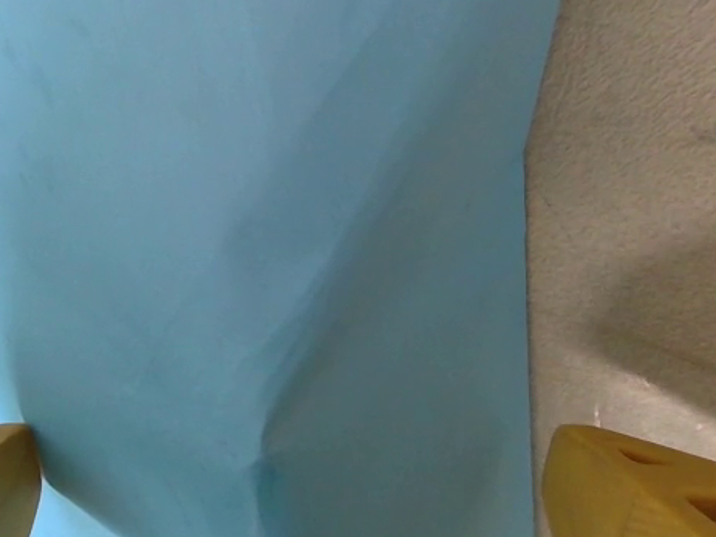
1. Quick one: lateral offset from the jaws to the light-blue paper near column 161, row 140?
15 mm left.
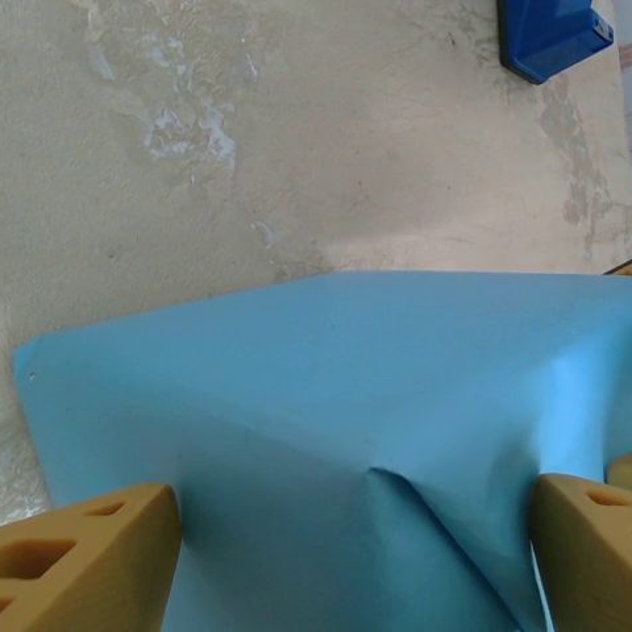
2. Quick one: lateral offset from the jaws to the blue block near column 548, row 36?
148 mm right.
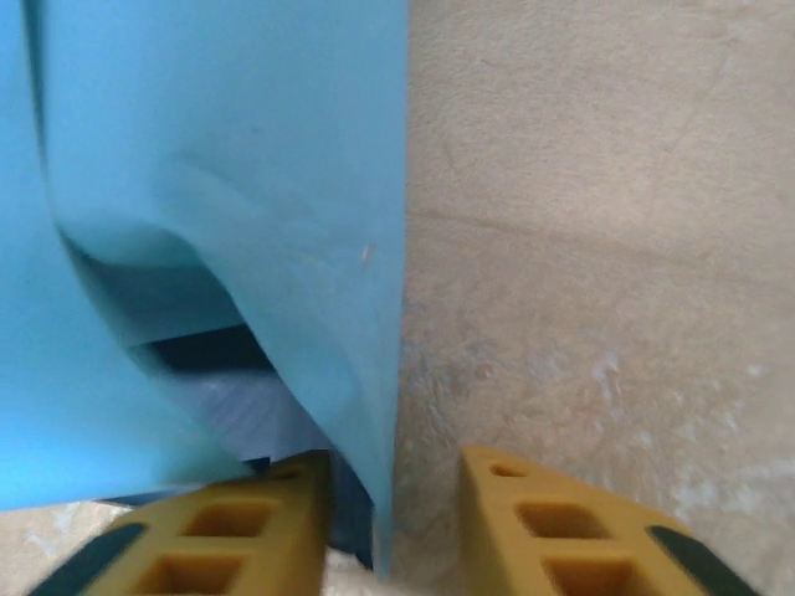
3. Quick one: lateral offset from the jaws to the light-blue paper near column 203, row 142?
36 mm left.
